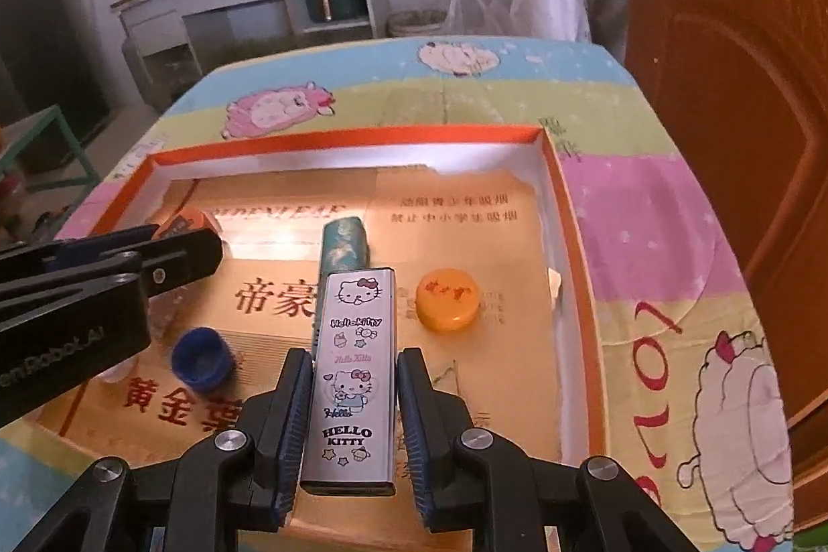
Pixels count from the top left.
Input: After a quarter turn to the right, which edge would the blue cap at (203, 362) be closer to, the top or bottom?
Output: Top.
Input: When pixel columns are numbered from the right, which object has the smaller column index, the blue cap at (203, 362) or the yellow-orange lid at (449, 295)?
Output: The yellow-orange lid.
